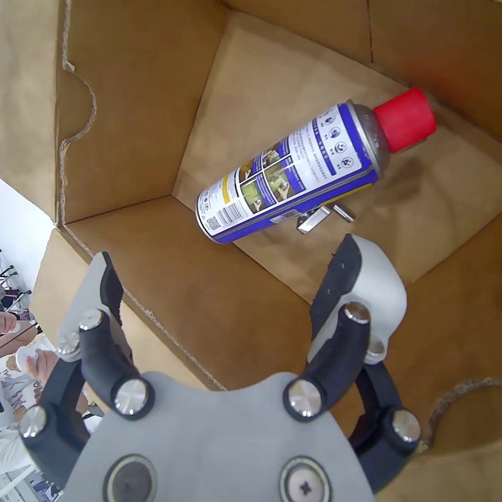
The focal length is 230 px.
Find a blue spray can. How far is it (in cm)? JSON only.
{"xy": [293, 167], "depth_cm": 16.7}
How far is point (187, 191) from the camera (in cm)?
31.0
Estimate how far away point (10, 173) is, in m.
0.21
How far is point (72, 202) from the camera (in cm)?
20.8
